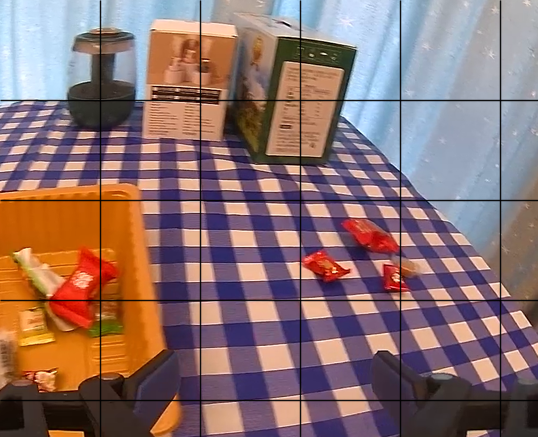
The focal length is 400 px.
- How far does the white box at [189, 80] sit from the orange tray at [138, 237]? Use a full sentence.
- A string stretched from the orange tray at [138, 237] to the white box at [189, 80] would measure 34.6cm.
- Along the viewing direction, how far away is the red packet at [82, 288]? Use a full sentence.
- The range from the camera to the red packet at [82, 288] is 31.1cm.
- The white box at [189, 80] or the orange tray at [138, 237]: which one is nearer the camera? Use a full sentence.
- Between the white box at [189, 80] and the orange tray at [138, 237], the one closer to the camera is the orange tray.
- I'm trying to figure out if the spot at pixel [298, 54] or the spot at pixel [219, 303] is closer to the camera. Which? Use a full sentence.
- Comparing the spot at pixel [298, 54] and the spot at pixel [219, 303], the smaller distance from the camera belongs to the spot at pixel [219, 303].
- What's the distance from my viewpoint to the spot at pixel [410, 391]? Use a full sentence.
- The image puts the spot at pixel [410, 391] at a depth of 9.5cm.
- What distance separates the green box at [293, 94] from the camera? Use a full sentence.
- The distance between the camera and the green box at [293, 94] comes out to 56.1cm.
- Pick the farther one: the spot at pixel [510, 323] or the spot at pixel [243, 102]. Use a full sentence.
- Between the spot at pixel [510, 323] and the spot at pixel [243, 102], the greater distance from the camera belongs to the spot at pixel [243, 102].
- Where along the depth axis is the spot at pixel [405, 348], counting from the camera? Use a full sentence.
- From the viewpoint of this photo, the spot at pixel [405, 348] is 37.2cm away.
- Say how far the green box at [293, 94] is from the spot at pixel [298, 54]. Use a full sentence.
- The direct distance between the green box at [293, 94] and the spot at pixel [298, 54] works out to 6.1cm.
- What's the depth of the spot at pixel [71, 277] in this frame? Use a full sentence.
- The spot at pixel [71, 277] has a depth from the camera of 31.8cm.
